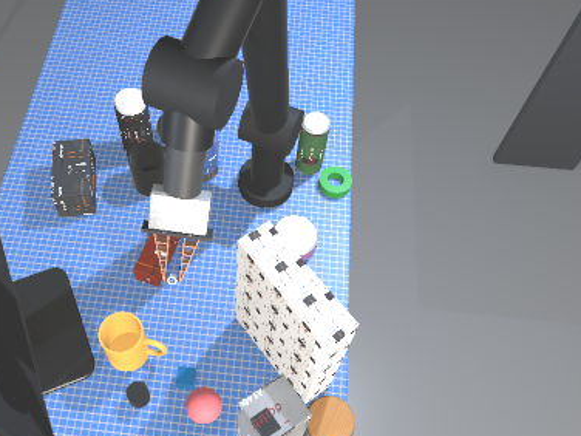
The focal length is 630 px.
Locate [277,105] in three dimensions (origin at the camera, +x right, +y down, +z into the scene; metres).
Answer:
(-0.021, -0.170, 0.963)

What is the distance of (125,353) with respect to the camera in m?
0.952

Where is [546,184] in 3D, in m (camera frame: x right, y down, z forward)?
(0.932, -0.120, 2.426)

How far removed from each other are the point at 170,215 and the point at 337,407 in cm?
38.2

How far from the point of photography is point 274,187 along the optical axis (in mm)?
1198

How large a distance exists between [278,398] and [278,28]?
1.550 feet

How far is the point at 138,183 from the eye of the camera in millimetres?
1177

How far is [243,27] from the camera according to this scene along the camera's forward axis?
26.76 inches

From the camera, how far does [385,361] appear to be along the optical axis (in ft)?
6.598

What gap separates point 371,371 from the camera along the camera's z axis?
1.988 m

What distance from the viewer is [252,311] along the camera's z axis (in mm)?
981

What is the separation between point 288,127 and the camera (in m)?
1.040

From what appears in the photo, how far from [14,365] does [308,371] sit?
403mm

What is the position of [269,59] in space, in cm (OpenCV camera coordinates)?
(-2.8, -20.8, 83.7)

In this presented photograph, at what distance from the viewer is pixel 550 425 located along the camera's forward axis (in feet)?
6.410
